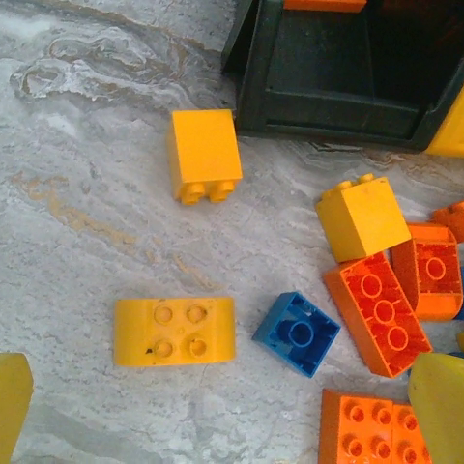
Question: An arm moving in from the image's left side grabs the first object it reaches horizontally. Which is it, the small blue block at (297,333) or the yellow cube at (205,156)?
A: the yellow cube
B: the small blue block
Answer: A

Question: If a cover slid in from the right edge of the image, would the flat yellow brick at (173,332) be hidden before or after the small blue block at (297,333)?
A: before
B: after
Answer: B

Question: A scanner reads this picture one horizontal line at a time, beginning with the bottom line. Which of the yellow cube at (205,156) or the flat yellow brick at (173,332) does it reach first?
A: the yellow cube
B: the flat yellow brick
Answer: B

